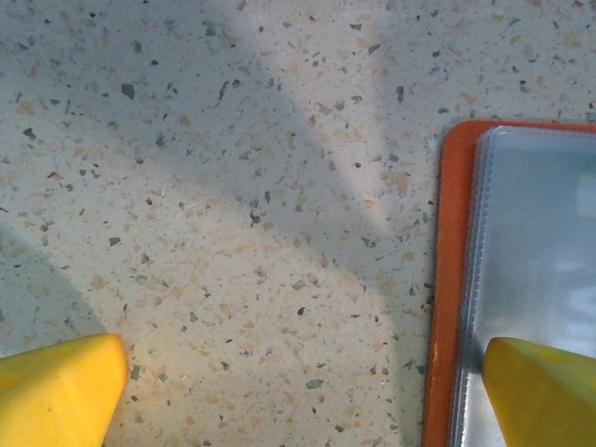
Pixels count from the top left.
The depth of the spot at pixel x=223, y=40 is 9.7 cm.
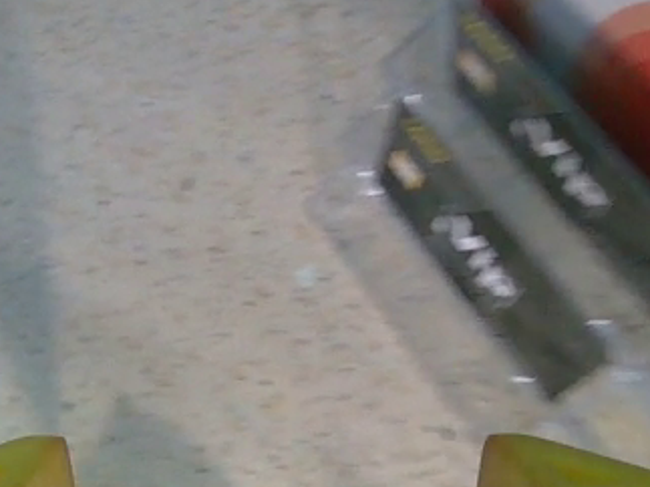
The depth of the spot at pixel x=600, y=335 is 19.5 cm.
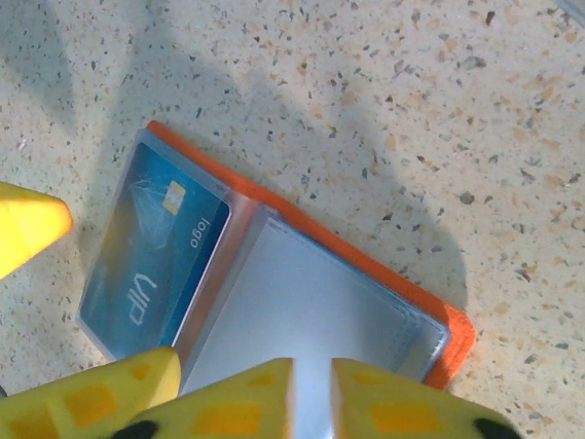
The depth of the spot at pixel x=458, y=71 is 11.0 cm.
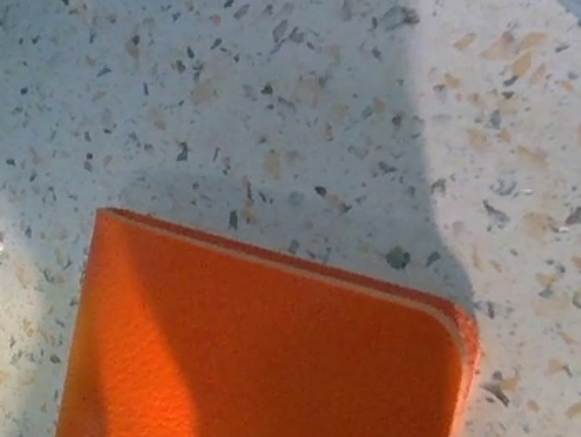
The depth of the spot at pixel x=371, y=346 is 8.8 cm.
